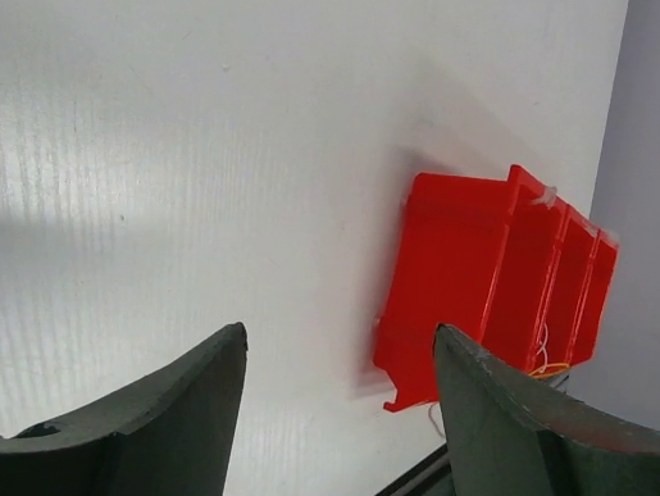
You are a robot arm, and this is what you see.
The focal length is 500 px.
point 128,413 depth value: 8.1cm.
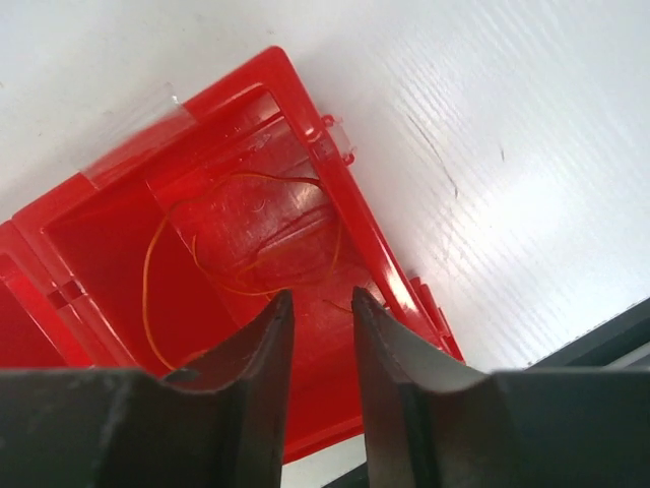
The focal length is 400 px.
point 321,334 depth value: 22.8cm.
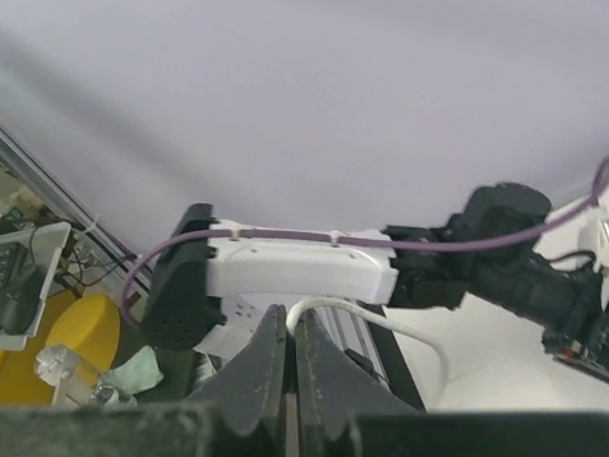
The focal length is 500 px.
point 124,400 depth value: 93.7cm.
